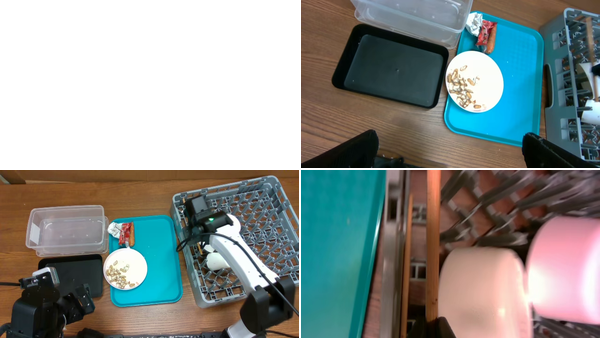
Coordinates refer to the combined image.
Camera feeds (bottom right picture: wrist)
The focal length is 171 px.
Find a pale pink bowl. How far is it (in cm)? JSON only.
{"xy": [563, 270], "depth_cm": 14.5}
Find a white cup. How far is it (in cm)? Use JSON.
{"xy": [479, 301], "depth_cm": 11.7}
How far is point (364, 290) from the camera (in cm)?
21.2
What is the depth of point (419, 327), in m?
0.077
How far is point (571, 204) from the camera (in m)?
0.222
